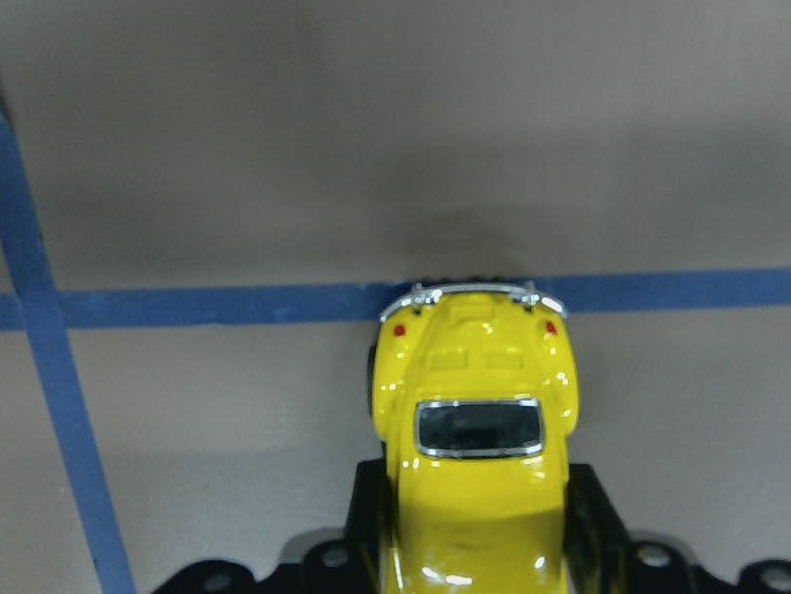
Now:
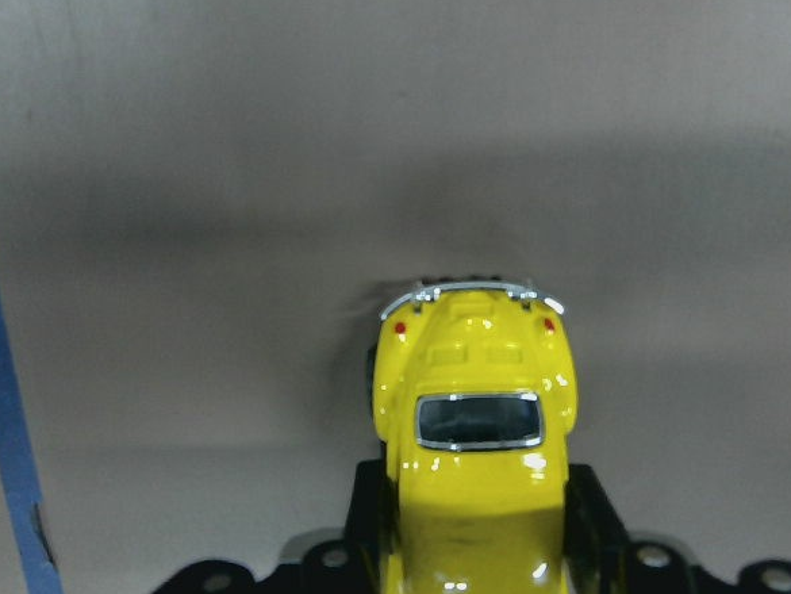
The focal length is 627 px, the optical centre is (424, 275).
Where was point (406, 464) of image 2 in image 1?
moved
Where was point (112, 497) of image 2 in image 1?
[78, 28]
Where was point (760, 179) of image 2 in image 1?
out of view
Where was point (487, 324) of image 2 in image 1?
moved
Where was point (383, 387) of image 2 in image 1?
moved
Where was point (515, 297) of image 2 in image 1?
moved
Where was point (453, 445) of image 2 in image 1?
moved
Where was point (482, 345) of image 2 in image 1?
moved
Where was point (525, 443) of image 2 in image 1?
moved
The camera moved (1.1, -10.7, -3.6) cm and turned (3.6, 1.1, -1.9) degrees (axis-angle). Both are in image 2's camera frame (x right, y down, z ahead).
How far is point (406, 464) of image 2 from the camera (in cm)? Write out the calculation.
Match in image 1: it moved, so can't triangulate
Depth by eye ~ 12.5 cm
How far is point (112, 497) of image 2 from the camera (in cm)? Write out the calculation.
Match in image 1: (78, 28)
Lens distortion: small
Corrected for the turn = (78, 28) rotated by (-3.6, -1.1, 1.9) degrees = (78, 59)
Parallax in y = 59 - 497 = -438 px
Pixels from centre = 59 - 275 = -216 px
Depth = (focal length * move down - pixels from centre * move ahead) / parallax = (627 * (-10.7) - (-216) * (-3.6)) / (-438) = (-6708.9 - 777.6) / (-438) = -7486.5 / (-438) = 17.1 cm
